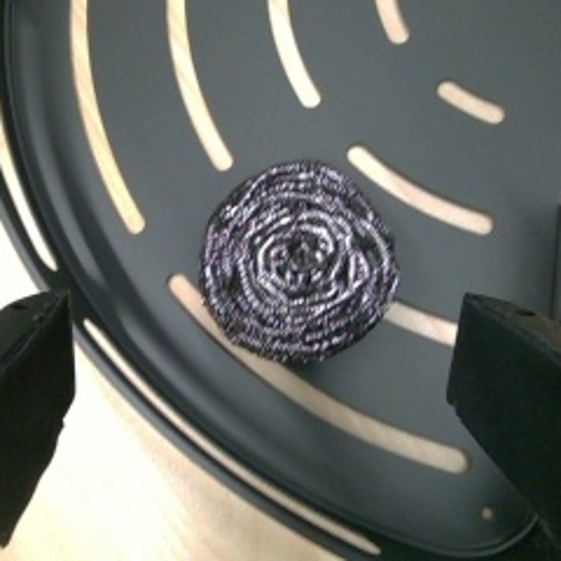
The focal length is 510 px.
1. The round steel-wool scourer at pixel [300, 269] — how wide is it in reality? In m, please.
0.055 m
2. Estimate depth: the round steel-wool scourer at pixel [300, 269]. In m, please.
0.141 m
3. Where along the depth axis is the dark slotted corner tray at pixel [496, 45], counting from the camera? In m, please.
0.184 m
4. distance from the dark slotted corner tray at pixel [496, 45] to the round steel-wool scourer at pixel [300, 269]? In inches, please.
4.8 in
